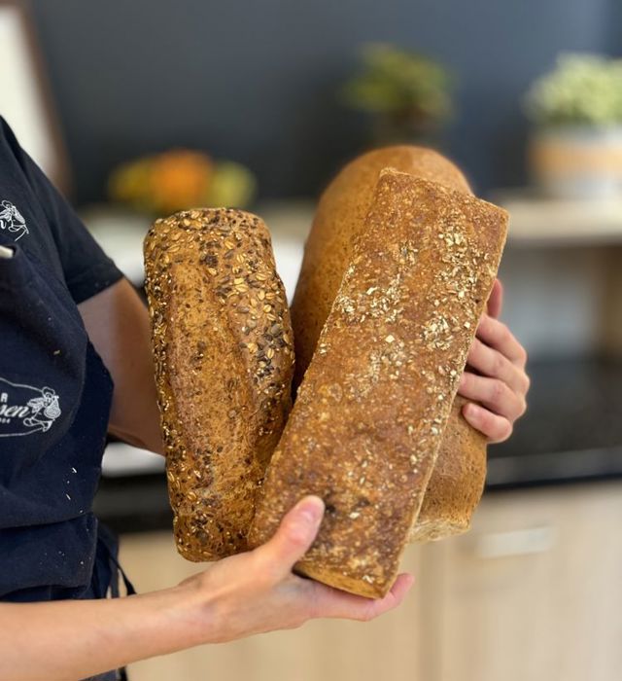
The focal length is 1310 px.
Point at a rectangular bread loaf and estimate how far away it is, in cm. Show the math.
Pixel: (383, 379)
Edges: (322, 581), (444, 187)
Span in pixels = sqrt((444 - 322)**2 + (581 - 187)**2) = 412 px
True span ~ 25.7 cm
Distance = focal length * true span / span in pixels = 1310 * 25.7 / 412 = 81.7 cm
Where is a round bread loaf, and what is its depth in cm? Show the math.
Pixel: (323, 292)
Edges: (343, 169), (448, 534)
Span in pixels = sqrt((448 - 343)**2 + (534 - 169)**2) = 380 px
True span ~ 27.3 cm
Distance = focal length * true span / span in pixels = 1310 * 27.3 / 380 = 94.1 cm
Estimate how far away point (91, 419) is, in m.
0.915
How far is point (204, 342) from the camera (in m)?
0.862
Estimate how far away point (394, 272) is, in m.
0.842
